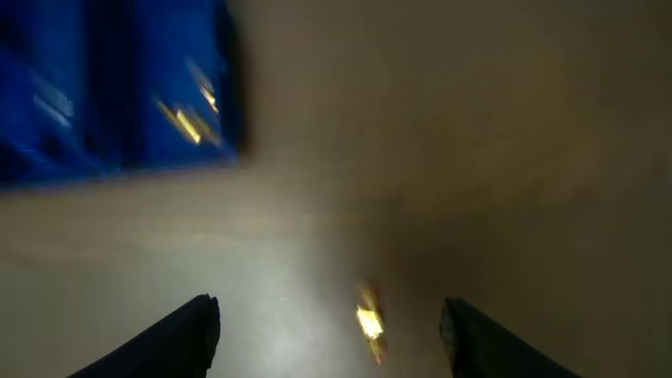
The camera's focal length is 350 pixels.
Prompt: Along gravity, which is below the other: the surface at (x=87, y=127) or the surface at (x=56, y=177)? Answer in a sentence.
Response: Of the surface at (x=87, y=127) and the surface at (x=56, y=177), the surface at (x=56, y=177) is lower.

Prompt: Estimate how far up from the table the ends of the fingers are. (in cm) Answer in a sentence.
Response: The tool tip's height over the table is 19.6 cm.

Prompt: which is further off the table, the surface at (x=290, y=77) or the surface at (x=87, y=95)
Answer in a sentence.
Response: The one that's higher is the surface at (x=87, y=95).

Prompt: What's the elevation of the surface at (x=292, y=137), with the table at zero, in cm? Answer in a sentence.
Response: The surface at (x=292, y=137) is 0.0 cm above the table.

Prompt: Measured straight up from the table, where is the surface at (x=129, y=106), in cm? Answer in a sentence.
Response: Relative to the table, the height of the surface at (x=129, y=106) is 1.7 cm.

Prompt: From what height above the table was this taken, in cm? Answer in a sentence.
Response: The camera is 29.9 cm above the table.

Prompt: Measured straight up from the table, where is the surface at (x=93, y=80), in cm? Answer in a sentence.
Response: The surface at (x=93, y=80) is 5.6 cm above the table.

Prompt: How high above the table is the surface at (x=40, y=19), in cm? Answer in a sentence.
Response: The surface at (x=40, y=19) is 2.1 cm above the table.

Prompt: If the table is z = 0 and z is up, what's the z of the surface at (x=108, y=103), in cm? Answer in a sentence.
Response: The surface at (x=108, y=103) is 4.0 cm above the table.

